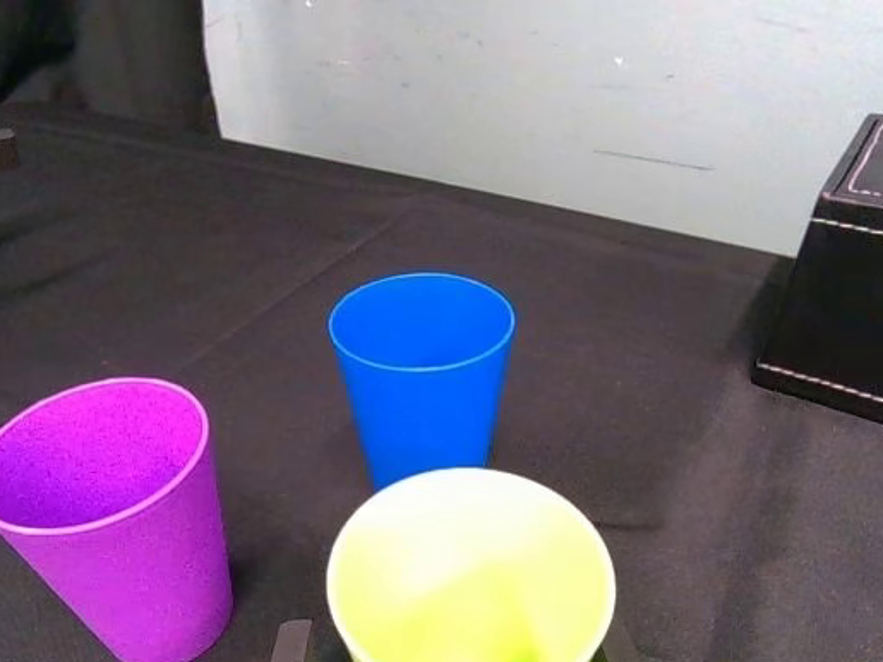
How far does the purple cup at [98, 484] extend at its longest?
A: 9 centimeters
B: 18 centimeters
A
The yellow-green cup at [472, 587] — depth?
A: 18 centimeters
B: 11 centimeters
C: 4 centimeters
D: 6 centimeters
A
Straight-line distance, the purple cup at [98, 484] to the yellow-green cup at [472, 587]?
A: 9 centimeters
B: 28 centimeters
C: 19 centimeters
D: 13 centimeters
D
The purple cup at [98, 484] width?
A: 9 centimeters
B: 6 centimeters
B
